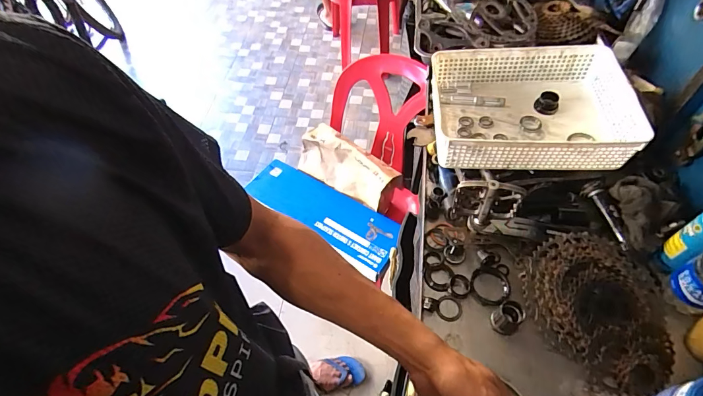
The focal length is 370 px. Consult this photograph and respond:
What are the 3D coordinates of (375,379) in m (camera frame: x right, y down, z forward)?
(0.082, 0.622, 1.275)

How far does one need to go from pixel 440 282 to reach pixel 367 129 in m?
1.48

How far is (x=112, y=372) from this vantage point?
0.20 m

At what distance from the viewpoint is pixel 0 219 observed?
16.9 centimetres

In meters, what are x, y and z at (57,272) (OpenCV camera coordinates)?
(-0.144, 0.036, 0.183)

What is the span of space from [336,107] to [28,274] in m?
1.09

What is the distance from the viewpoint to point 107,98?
0.734 ft

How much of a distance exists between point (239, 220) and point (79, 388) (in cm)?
19.4

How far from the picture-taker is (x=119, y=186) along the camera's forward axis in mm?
226

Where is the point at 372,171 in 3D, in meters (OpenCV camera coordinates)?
(0.059, -0.074, 1.056)

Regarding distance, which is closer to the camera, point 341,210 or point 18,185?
point 18,185

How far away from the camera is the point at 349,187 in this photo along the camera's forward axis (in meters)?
1.14

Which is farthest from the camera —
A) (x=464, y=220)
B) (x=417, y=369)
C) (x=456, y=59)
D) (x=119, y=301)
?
(x=456, y=59)

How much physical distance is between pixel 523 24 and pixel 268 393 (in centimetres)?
83.7

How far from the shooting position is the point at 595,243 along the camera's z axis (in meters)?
0.59

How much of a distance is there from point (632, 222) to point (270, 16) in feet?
8.48

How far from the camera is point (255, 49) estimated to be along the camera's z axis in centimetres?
236.9

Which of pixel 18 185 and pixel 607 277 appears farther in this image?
pixel 607 277

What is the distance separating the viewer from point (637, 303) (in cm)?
53.2

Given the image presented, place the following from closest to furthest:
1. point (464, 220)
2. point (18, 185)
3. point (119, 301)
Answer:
point (18, 185) < point (119, 301) < point (464, 220)

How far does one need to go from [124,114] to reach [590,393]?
0.62 meters

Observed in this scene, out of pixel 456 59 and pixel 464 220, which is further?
pixel 456 59

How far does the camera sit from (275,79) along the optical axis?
7.350 ft
